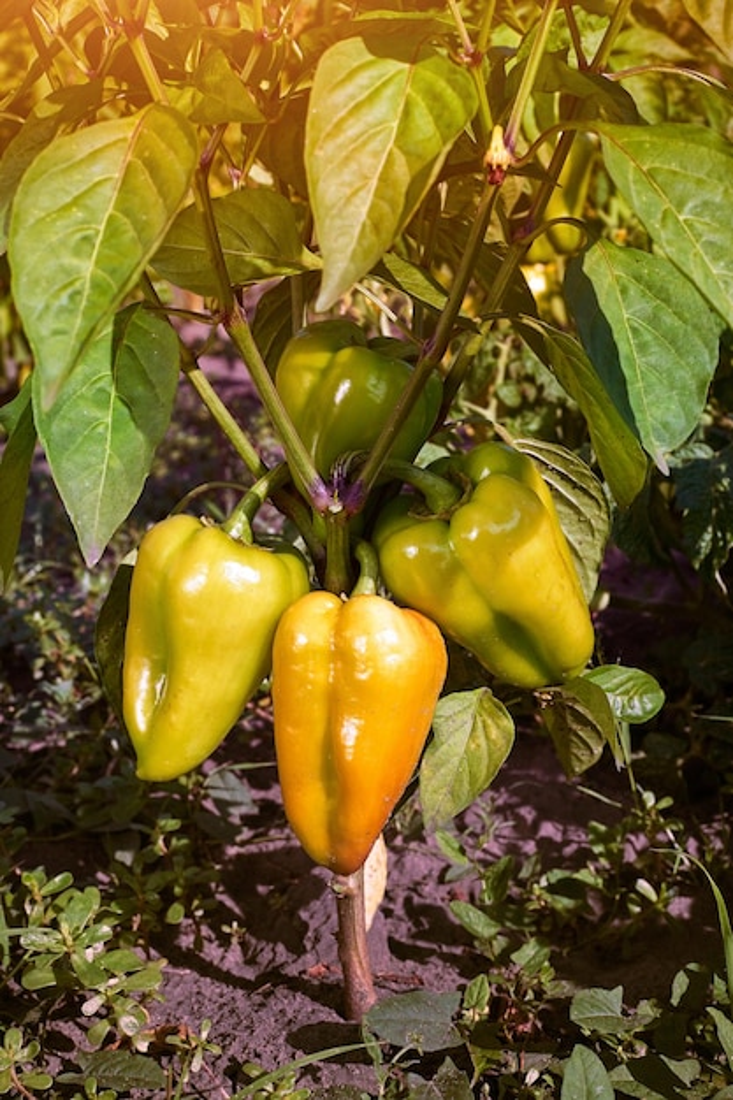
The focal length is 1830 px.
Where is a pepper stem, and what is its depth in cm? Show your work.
Position in the image: (354, 946)
Endpoints: (348, 875), (359, 1021)
Span in the image = √((359 − 348)² + (1021 − 875)²) = 146 px
True span ≈ 6.8 cm
Distance from the camera = focal length × true span / span in the image = 1830 × 6.8 / 146 = 85.2 cm
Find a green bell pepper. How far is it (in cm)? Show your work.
Position in the image: (197, 638)
Endpoints: (155, 779), (229, 536)
Span in the image = √((229 − 155)² + (779 − 536)²) = 254 px
True span ≈ 10.2 cm
Distance from the camera = focal length × true span / span in the image = 1830 × 10.2 / 254 = 73.5 cm
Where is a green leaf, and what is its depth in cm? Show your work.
Position in the image: (94, 232)
Endpoints: (37, 408), (153, 106)
Span in the image = √((153 − 37)² + (408 − 106)²) = 324 px
True span ≈ 10.9 cm
Distance from the camera = focal length × true span / span in the image = 1830 × 10.9 / 324 = 61.6 cm
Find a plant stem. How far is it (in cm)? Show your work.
Position in the image: (426, 359)
Endpoints: (355, 510), (496, 187)
Span in the image = √((496 − 355)² + (510 − 187)²) = 352 px
True span ≈ 13.7 cm
Distance from the camera = focal length × true span / span in the image = 1830 × 13.7 / 352 = 71.2 cm
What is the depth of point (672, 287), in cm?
70.0
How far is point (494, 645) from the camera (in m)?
0.759
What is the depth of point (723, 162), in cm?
65.2
